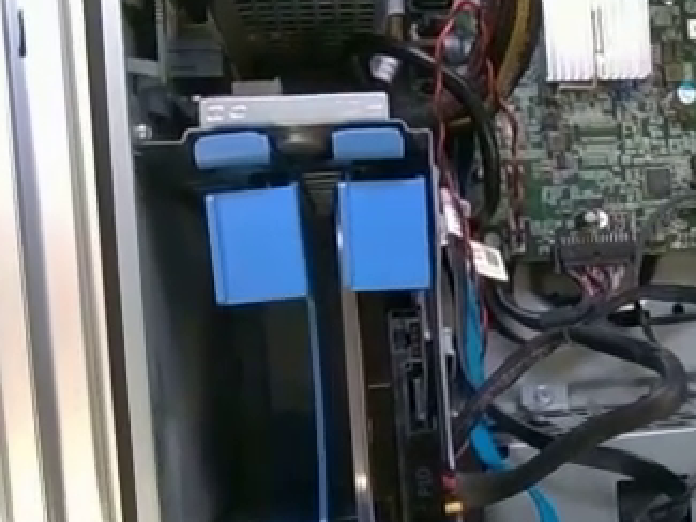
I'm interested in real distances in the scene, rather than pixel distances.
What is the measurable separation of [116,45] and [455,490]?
0.410ft

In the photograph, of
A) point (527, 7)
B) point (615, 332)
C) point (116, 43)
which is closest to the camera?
point (116, 43)

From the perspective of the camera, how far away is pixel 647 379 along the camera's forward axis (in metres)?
0.345

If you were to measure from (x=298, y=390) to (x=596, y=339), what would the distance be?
12.0cm

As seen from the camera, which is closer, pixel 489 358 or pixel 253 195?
pixel 253 195

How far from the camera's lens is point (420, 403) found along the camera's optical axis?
0.203 m

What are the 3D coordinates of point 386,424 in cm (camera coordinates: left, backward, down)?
(-0.9, -20.3, 4.0)

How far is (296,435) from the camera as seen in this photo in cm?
33.4

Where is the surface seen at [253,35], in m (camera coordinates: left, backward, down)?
(0.031, -0.305, -0.077)

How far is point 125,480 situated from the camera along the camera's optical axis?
189 millimetres

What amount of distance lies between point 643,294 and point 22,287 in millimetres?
248

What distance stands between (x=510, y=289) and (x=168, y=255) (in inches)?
6.35

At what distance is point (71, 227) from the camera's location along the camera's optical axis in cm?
36.1

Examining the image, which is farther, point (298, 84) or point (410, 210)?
point (298, 84)

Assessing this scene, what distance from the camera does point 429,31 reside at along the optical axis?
1.088 ft

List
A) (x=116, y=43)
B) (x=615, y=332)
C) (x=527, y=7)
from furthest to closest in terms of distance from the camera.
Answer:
(x=615, y=332)
(x=527, y=7)
(x=116, y=43)

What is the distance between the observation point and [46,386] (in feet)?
1.160

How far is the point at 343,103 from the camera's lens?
0.670ft

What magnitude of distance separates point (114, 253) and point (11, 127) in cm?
19.8

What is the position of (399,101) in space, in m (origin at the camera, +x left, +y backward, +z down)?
(-0.018, -0.289, -0.053)

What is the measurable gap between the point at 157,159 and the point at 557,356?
20.0 centimetres

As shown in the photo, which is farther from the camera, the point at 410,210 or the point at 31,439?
the point at 31,439

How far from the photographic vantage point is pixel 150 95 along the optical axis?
21.4cm
